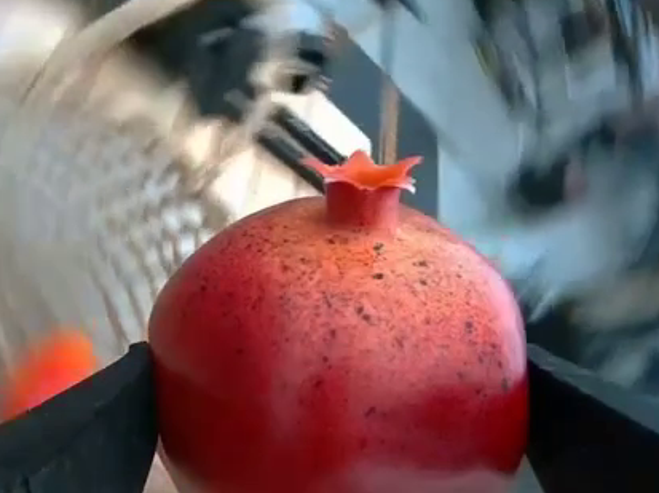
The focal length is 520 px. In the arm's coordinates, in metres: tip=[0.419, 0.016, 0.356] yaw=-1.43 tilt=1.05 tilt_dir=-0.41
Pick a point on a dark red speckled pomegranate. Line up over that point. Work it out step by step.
Dark red speckled pomegranate: pixel (339, 383)
Where the gripper would land: (344, 363)
Gap right in the picture ≈ -0.022 m
Gap up in the picture ≈ -0.012 m
Picture right, in the arm's axes = (cos(yaw), sin(yaw)) = (cos(-1.43), sin(-1.43)) = (0.140, -0.990)
Picture up, in the arm's axes = (-sin(yaw), cos(yaw)) = (0.990, 0.140)
Move = gap right × picture right + gap up × picture up = -0.022 × (0.140, -0.990) + (-0.012) × (0.990, 0.140) = (-0.015, 0.020) m
Goal = tip + move = (0.419, 0.016) + (-0.015, 0.020) = (0.404, 0.036) m
Distance to move = √((-0.015)² + 0.020²) = 0.025 m
Lined up before the move (within 0.02 m)? 0.025 ≥ 0.02, so no
